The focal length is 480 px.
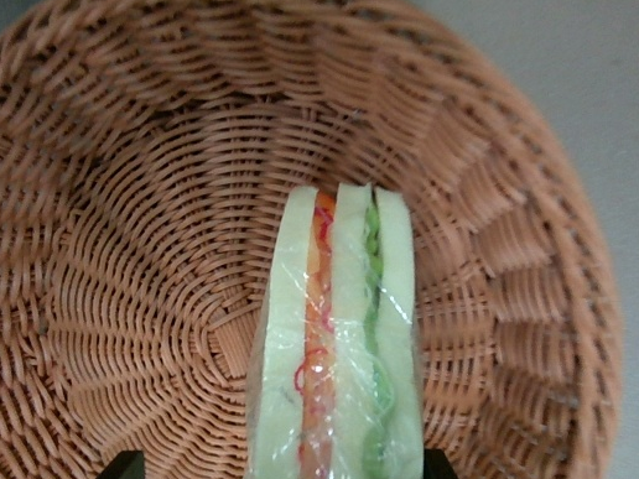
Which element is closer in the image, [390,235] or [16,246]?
[390,235]

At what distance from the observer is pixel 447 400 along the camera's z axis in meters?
0.207

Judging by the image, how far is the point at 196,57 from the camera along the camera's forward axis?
19.1 centimetres

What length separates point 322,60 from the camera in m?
0.180

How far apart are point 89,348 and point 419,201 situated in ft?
0.550

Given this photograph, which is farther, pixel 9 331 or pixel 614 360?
pixel 9 331

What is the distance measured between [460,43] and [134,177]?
0.147 meters

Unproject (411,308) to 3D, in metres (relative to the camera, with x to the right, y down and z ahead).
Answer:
(0.028, 0.021, 0.142)

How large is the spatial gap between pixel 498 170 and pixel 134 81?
143 millimetres

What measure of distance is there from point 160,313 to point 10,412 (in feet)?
0.257

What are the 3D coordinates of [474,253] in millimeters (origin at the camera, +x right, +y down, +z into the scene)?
(65, 6, 197)

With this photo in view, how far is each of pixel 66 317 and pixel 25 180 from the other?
0.213 ft

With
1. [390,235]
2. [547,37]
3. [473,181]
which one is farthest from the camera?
[547,37]

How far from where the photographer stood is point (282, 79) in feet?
0.641

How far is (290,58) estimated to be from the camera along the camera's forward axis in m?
0.184

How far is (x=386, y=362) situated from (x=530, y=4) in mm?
165

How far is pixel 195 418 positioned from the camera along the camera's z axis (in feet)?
0.761

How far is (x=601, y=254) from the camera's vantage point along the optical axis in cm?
15.4

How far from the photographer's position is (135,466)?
0.437ft

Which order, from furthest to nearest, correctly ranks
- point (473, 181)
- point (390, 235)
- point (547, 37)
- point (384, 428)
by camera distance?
point (547, 37) → point (473, 181) → point (390, 235) → point (384, 428)

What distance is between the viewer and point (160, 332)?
232 mm

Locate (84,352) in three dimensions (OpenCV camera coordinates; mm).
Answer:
(-111, 54, 230)

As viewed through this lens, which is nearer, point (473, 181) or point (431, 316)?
point (473, 181)
